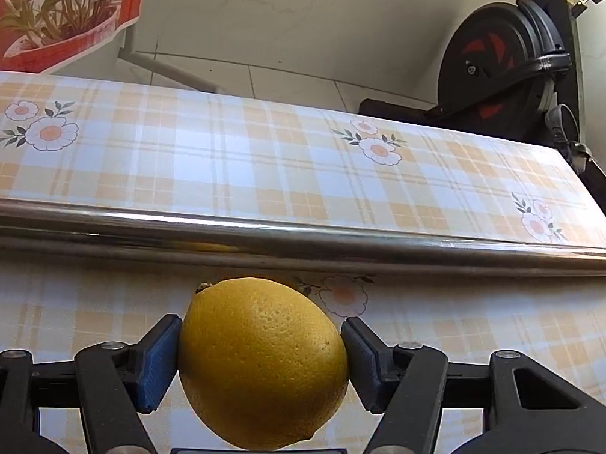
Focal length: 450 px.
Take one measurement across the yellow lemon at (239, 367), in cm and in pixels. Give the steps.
Actual size: about 4.8 cm
Endpoints: (182, 386), (340, 336)
Apparent size = sqrt((340 - 182)^2 + (386 - 336)^2) = 166 px
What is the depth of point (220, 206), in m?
0.290
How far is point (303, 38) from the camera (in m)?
1.315
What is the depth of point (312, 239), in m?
0.252
